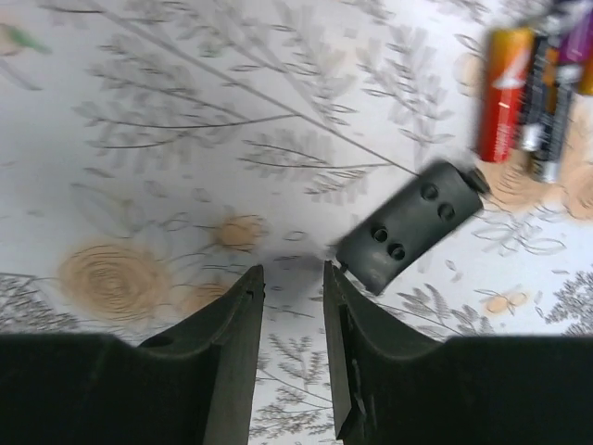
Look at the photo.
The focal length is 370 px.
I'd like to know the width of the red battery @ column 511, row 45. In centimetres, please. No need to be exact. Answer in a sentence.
I'd say 1 centimetre.
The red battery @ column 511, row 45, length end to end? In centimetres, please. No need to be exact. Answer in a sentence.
I'd put the red battery @ column 511, row 45 at 4 centimetres.
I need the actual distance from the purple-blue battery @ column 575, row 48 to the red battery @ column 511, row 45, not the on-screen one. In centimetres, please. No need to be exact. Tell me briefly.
Looks like 2 centimetres.
